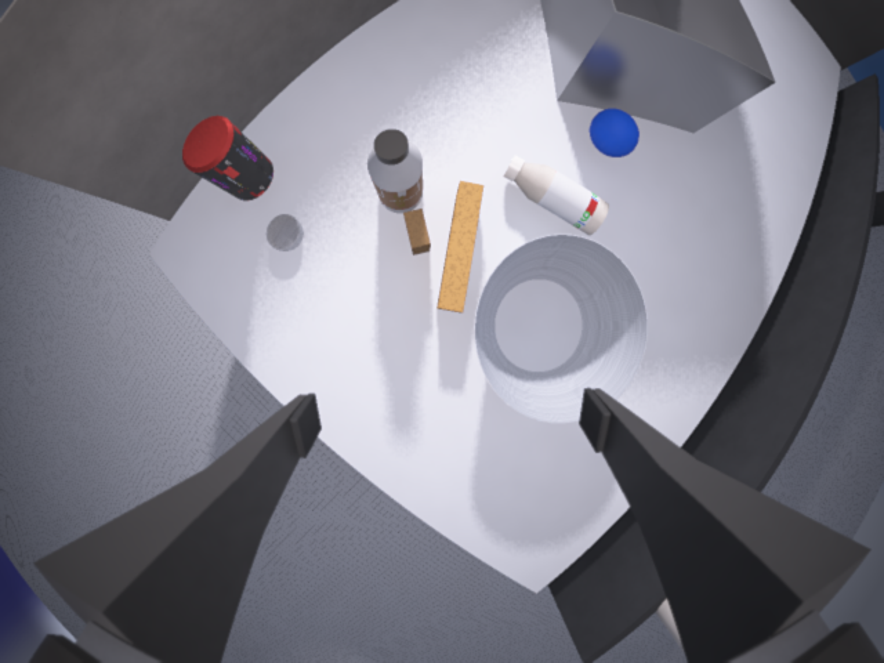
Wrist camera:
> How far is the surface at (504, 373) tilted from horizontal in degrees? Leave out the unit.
67
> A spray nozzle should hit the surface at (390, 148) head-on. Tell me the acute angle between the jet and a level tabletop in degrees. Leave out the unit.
90
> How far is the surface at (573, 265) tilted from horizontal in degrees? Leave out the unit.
68
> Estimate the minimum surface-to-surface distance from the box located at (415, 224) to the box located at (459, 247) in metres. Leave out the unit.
0.018
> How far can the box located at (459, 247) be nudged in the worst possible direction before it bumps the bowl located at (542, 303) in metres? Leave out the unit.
0.021
